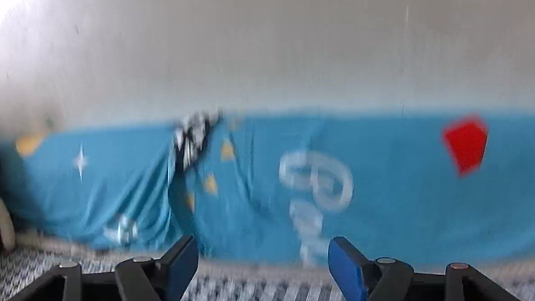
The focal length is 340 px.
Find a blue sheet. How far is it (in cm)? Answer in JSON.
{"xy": [273, 186], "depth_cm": 37.0}
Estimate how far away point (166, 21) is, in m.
0.435
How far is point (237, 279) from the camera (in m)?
0.363
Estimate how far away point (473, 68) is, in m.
0.344
